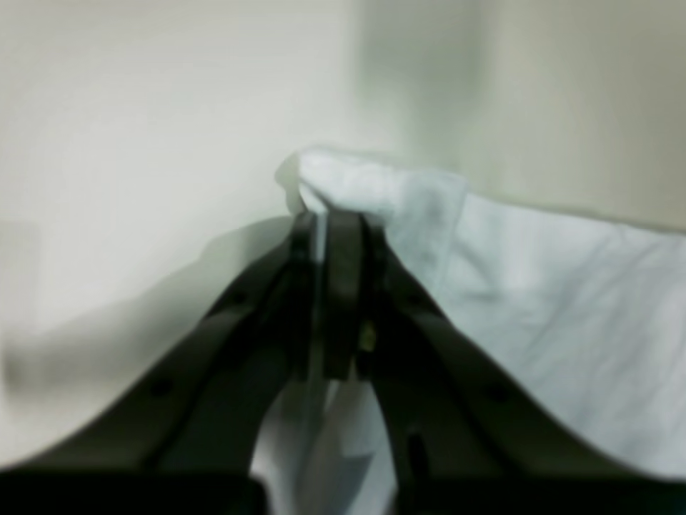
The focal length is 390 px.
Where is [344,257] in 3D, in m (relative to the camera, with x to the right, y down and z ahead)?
(0.000, 0.000, 0.101)

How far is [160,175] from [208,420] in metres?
0.076

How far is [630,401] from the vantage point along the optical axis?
0.541 ft

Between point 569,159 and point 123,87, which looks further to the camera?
point 569,159

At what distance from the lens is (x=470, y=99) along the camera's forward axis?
0.139 m

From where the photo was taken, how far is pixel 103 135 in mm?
106

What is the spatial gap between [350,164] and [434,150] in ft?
0.105

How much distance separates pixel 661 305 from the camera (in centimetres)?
16.5

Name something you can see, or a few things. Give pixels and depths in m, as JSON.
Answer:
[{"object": "fabric", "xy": [589, 300], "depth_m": 0.155}]

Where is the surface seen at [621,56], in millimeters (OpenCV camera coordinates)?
(112, -81, 157)

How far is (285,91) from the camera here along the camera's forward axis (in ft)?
0.393

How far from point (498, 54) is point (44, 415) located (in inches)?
7.29

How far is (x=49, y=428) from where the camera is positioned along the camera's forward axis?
10.6 centimetres

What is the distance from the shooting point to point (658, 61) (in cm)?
16.3

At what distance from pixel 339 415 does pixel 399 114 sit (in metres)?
0.100

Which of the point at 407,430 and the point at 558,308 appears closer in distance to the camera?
the point at 407,430

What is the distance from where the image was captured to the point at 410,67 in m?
0.131
